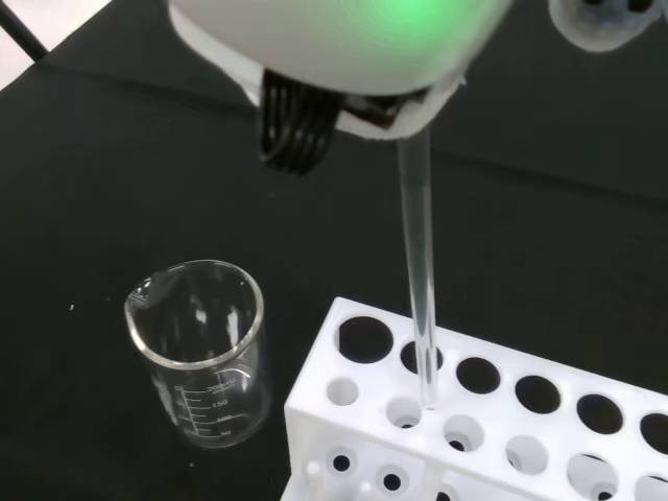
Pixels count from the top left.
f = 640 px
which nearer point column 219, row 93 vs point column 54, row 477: point column 54, row 477
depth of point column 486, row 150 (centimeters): 55
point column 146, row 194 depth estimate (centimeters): 52
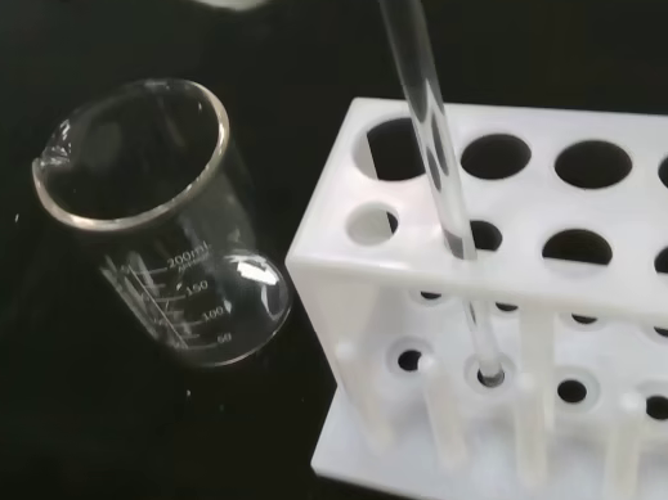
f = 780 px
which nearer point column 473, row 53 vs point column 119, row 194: point column 119, row 194
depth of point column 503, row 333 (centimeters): 29
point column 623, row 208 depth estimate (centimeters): 22
